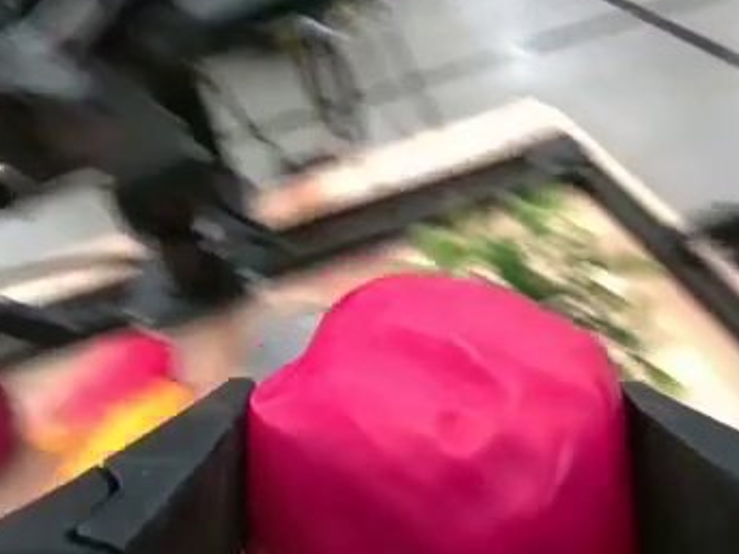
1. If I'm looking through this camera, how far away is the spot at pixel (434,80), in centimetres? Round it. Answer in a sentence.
The range from the camera to the spot at pixel (434,80) is 303 centimetres.
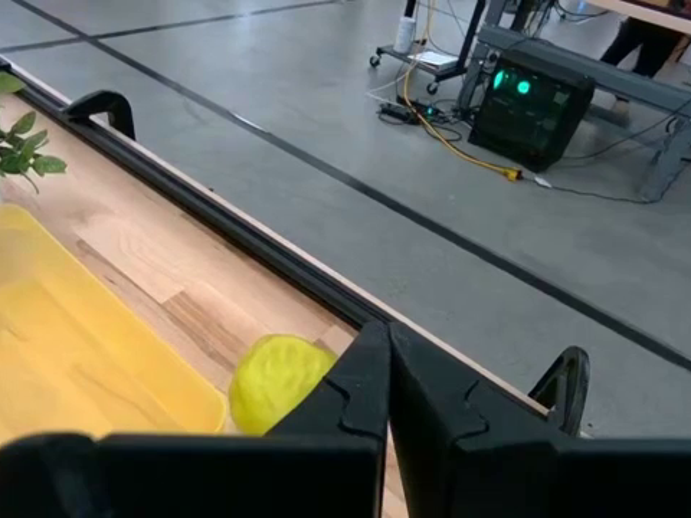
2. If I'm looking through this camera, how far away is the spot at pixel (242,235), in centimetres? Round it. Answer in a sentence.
The range from the camera to the spot at pixel (242,235) is 45 centimetres.
